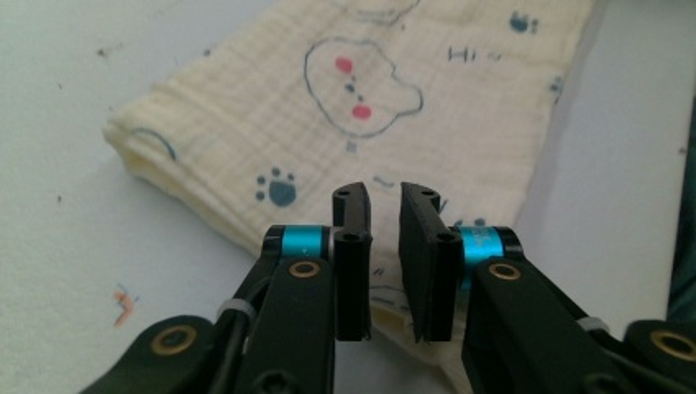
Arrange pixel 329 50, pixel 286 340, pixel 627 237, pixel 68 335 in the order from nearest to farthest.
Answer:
pixel 286 340, pixel 68 335, pixel 627 237, pixel 329 50

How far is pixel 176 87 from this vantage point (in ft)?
0.42

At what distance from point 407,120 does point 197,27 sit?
0.428ft

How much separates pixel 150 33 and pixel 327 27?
9.6 centimetres

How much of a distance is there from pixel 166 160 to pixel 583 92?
187 millimetres

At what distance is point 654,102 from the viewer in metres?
0.17

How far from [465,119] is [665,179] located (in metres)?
0.09

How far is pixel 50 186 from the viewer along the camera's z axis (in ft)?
0.45

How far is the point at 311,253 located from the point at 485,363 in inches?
1.64

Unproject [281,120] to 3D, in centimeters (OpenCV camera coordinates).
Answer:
(-2.6, -3.0, 14.1)

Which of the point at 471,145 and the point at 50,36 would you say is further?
the point at 50,36

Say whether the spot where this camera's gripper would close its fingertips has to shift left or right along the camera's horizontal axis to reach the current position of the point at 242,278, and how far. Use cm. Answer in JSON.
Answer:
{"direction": "left", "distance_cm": 4.5}

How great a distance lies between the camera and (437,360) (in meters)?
0.09

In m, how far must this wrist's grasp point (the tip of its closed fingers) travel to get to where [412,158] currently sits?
0.04

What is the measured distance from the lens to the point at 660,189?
5.68 inches

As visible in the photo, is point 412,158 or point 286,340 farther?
point 412,158

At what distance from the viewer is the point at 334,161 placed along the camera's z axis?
13.3 centimetres

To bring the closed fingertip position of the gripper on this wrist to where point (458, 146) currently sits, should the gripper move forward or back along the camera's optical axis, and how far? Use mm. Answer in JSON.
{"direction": "forward", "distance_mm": 31}

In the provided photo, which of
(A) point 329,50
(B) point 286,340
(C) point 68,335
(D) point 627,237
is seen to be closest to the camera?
(B) point 286,340

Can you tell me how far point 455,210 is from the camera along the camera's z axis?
118 millimetres

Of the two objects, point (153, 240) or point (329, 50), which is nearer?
point (153, 240)

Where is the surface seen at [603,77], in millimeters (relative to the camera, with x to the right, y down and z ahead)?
(130, -61, 180)

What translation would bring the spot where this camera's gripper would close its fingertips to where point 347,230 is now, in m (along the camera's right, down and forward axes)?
(-0.010, 0.000, -0.035)

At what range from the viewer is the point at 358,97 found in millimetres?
161

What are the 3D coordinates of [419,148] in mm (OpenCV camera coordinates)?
(28, -19, 142)

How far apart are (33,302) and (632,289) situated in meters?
0.20

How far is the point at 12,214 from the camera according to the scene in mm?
129
